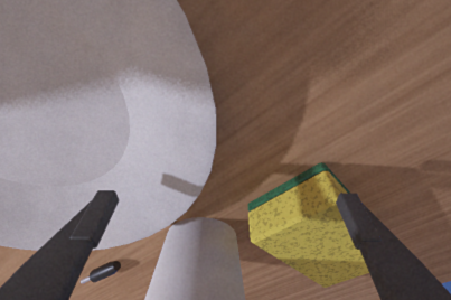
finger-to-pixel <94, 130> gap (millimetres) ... 71
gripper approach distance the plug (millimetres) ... 16
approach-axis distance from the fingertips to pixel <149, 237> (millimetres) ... 26
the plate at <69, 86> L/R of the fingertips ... left
